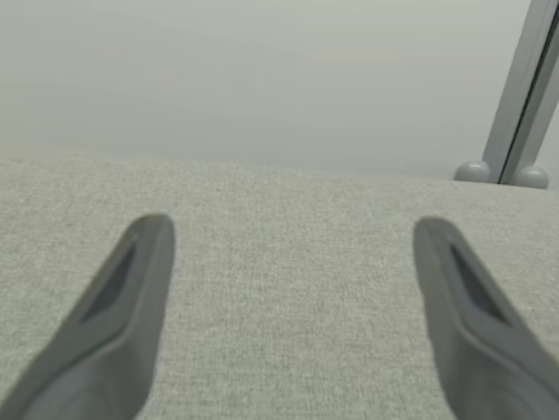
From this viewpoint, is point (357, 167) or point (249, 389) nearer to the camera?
point (249, 389)

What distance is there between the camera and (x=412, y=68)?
66.6 cm

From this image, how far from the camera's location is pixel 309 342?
10.33 inches

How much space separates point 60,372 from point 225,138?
0.647 m

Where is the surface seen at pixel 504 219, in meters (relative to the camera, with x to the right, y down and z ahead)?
(0.136, 0.006, 0.375)

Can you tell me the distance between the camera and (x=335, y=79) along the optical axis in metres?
0.675

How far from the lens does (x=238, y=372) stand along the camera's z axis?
24.6 centimetres

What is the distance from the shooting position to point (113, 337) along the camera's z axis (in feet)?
0.269

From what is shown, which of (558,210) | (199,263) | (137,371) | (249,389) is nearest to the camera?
(137,371)

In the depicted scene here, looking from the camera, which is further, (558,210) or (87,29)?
(87,29)

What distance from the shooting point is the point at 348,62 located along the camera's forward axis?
0.665 m

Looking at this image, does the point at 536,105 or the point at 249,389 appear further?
the point at 536,105

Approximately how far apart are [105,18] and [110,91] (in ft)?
0.258

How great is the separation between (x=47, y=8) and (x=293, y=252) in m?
0.463

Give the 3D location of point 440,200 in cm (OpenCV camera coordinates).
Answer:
(10.1, -0.6, 38.7)

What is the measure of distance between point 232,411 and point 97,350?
0.523 ft

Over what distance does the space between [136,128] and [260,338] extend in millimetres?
495

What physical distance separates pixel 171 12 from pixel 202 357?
475 mm

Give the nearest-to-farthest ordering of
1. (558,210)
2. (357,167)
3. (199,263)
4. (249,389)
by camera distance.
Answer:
(249,389)
(199,263)
(558,210)
(357,167)

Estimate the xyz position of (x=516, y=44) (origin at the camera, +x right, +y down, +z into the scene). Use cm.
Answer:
(25.2, -17.4, 65.0)

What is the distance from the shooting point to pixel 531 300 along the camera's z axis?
0.985 feet

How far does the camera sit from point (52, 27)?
654 millimetres

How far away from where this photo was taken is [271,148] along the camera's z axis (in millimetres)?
719
